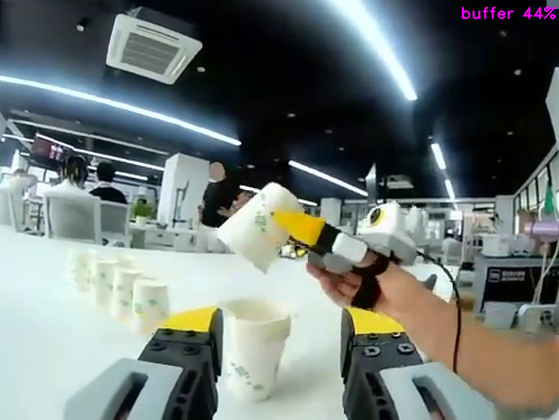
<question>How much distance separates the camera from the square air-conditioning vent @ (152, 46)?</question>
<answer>It's 165 cm away.</answer>
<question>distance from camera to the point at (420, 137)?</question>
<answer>328 cm or so.</answer>
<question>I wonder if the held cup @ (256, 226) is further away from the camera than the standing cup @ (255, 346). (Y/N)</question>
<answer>Y</answer>
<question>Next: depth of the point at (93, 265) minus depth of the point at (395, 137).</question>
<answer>Approximately -313 cm.</answer>
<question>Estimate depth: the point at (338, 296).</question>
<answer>Looks like 28 cm.</answer>
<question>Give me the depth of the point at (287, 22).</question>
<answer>Estimated at 167 cm.</answer>
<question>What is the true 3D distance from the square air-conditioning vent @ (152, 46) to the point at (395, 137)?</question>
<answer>Looks like 363 cm.</answer>
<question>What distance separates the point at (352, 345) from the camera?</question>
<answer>Approximately 8 cm.</answer>
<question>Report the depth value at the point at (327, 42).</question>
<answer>Around 187 cm.</answer>
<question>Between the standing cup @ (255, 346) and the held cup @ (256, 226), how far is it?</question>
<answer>Around 12 cm, point to point.</answer>
